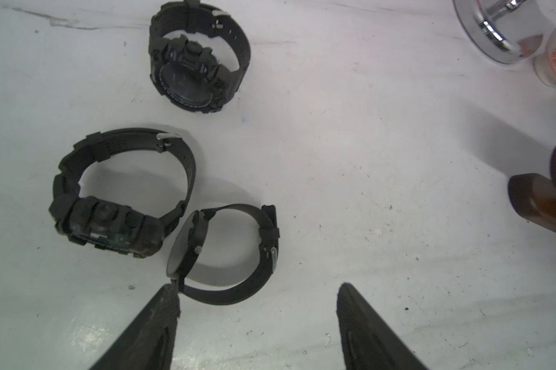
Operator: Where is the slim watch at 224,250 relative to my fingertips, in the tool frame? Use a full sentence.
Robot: Using the gripper's own axes, the move from the fingertips to the slim watch at 224,250 is 2.0 centimeters left, 4.5 centimeters down and 6.4 centimeters forward.
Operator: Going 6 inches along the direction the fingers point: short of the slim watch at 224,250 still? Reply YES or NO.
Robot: NO.
